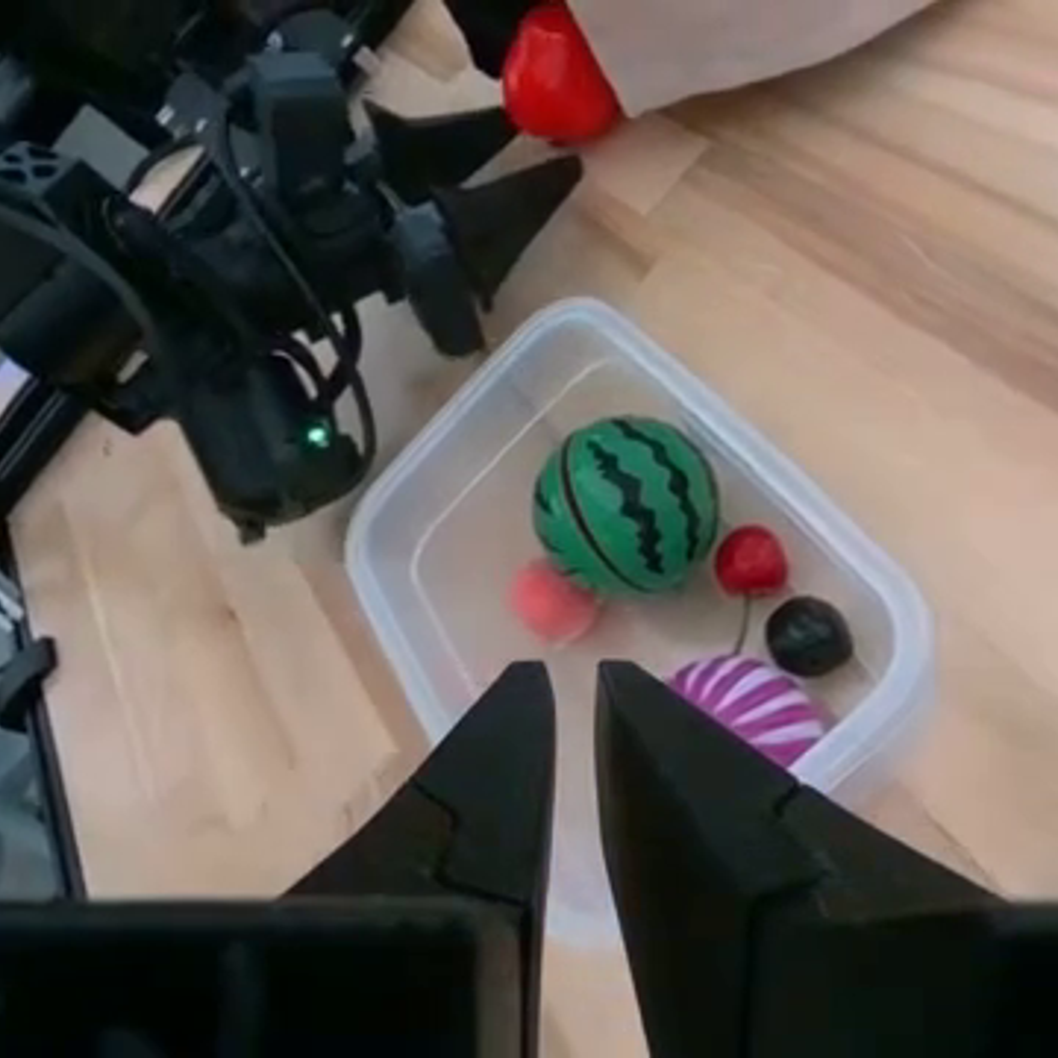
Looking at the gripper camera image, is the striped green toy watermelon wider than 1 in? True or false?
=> true
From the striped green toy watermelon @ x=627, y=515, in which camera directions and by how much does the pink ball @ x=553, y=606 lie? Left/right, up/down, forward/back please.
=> 0.8 in to the left, 1.2 in down, 1.9 in forward
